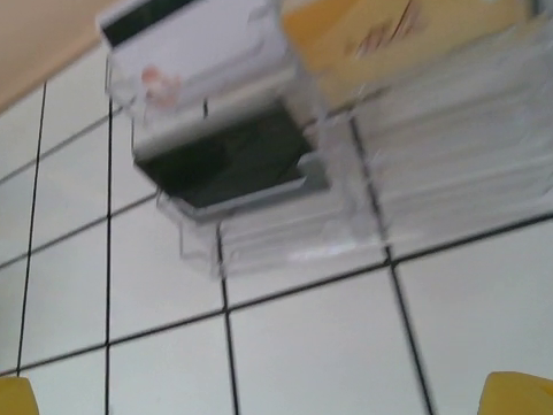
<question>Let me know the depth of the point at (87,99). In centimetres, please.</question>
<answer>42.1 centimetres</answer>
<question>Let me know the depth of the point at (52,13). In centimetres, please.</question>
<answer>44.7 centimetres</answer>
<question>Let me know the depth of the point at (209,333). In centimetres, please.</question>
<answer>26.4 centimetres</answer>
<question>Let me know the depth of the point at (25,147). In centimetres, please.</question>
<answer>44.9 centimetres</answer>
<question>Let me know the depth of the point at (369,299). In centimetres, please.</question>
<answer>22.8 centimetres</answer>
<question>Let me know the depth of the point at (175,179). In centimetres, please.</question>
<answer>24.4 centimetres</answer>
